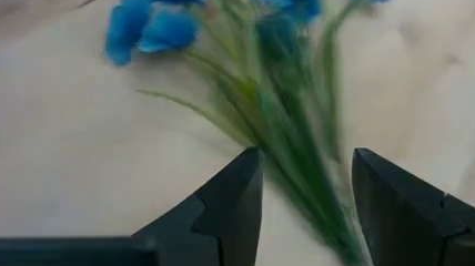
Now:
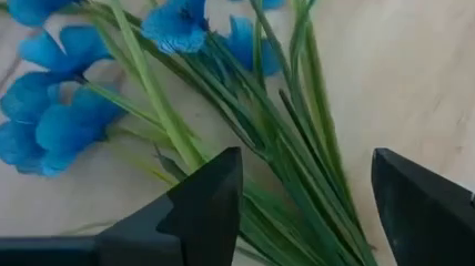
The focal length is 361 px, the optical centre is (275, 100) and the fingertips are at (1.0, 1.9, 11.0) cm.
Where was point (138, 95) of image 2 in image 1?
[218, 29]
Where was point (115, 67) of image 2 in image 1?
[212, 6]
